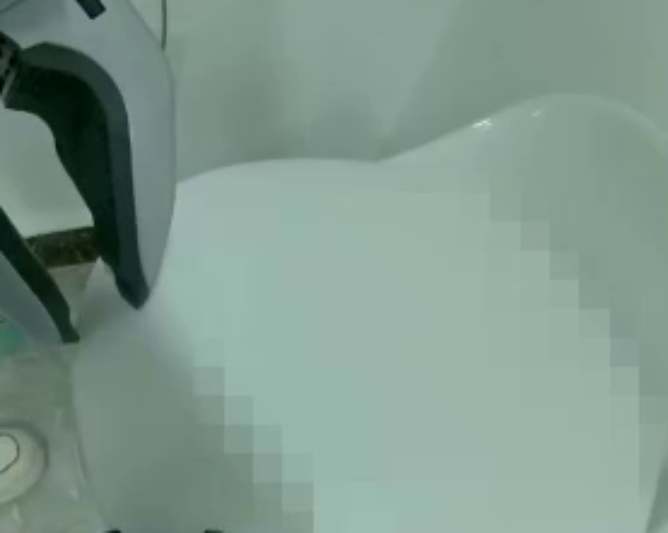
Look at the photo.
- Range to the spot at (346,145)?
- Approx. 88.0 cm.
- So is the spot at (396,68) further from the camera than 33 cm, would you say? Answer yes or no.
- Yes.
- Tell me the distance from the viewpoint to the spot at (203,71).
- Approx. 55.8 cm.
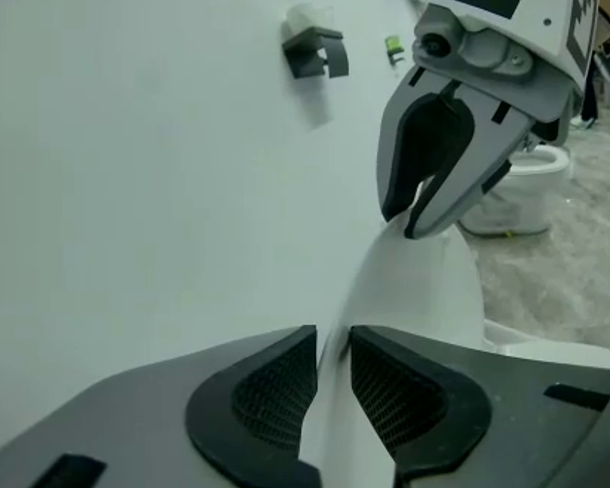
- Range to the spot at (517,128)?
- Approx. 7.4 cm.
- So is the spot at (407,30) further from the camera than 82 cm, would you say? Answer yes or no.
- Yes.
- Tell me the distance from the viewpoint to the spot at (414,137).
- Approx. 13.6 cm.
